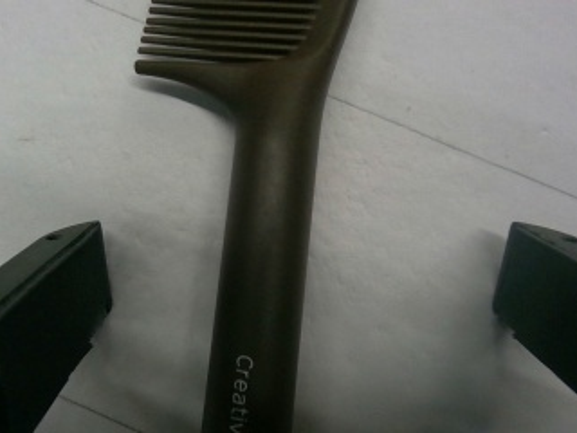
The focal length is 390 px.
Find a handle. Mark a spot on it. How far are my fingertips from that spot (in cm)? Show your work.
Where the fingertips would meet: at (295, 239), depth ≈ 11.2 cm
Handle: at (258, 316), depth ≈ 7.8 cm
Ahead = object depth - fingertip depth = 7.8 - 11.2 = -3.4 cm
Right of the fingertips ≈ -1.0 cm
Down from the fingertips ≈ 1.3 cm
Straight-line distance = √(ahead² + right² + down²) = √((-3.4)² + (-1.0)² + 1.3²) = 3.8 cm
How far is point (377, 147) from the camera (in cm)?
9.9
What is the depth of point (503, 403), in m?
0.094
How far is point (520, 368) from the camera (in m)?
0.095
